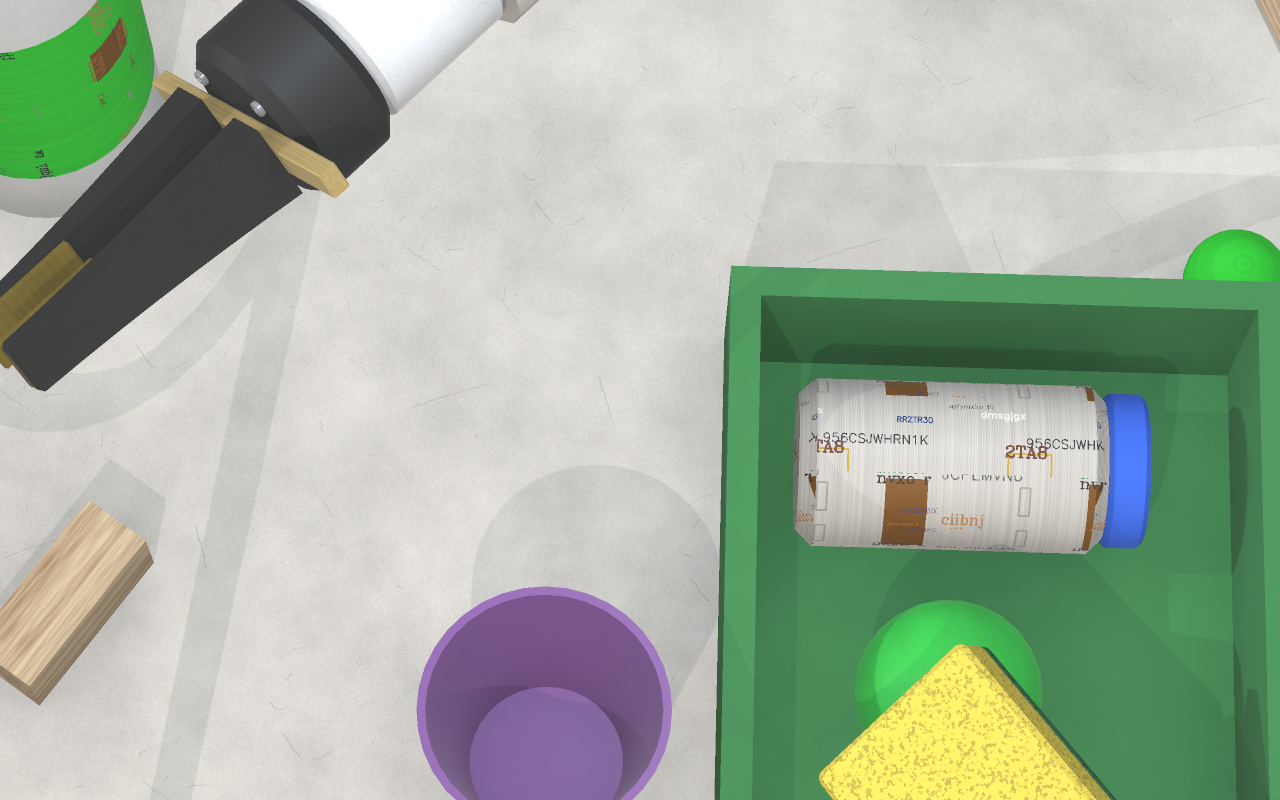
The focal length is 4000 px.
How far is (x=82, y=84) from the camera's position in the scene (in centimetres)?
141.9

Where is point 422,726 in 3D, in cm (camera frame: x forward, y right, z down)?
(137.4, -7.5, 11.2)

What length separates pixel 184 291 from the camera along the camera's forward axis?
1.509 meters

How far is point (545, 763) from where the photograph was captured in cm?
144.9

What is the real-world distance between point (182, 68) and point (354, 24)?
42.0cm

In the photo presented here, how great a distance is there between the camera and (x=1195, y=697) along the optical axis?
146.1cm

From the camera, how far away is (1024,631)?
57.79 inches

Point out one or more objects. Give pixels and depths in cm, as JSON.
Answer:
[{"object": "jar", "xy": [970, 466], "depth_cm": 142.5}]

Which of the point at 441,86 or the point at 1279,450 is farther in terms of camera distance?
the point at 441,86

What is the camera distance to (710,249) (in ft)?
4.978

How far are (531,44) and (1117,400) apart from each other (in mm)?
273

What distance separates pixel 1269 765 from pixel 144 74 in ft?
1.570

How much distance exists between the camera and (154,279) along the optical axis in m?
1.121

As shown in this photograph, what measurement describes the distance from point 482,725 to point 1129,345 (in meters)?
0.275

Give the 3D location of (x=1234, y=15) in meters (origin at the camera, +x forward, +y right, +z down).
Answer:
(1.551, 0.231, -0.149)

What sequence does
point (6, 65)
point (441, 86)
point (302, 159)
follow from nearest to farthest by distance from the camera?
point (302, 159)
point (6, 65)
point (441, 86)

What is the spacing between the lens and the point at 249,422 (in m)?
1.493
